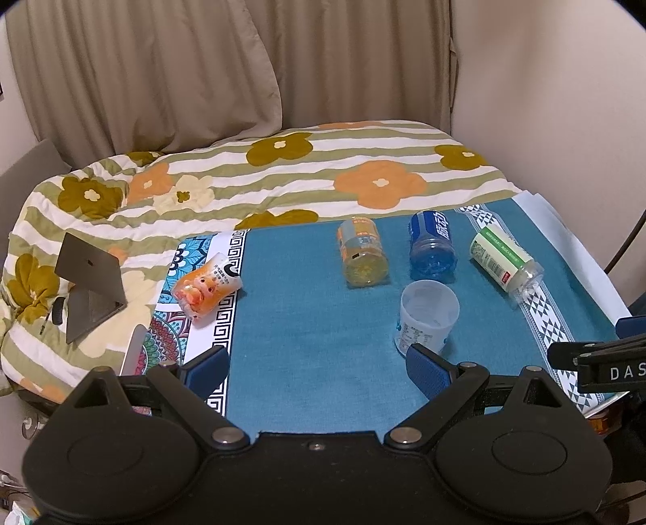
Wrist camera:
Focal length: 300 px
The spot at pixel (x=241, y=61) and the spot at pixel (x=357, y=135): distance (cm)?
~61.0 cm
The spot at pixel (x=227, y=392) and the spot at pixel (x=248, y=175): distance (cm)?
~87.6 cm
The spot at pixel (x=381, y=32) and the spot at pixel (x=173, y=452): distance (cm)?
~157.1 cm
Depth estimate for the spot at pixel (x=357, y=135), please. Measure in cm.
It's about 111.6 cm away.
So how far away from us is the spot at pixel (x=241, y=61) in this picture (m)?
The camera is 1.008 m from the spot at pixel (x=241, y=61).
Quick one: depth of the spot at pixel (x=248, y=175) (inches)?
Roughly 40.0 in.
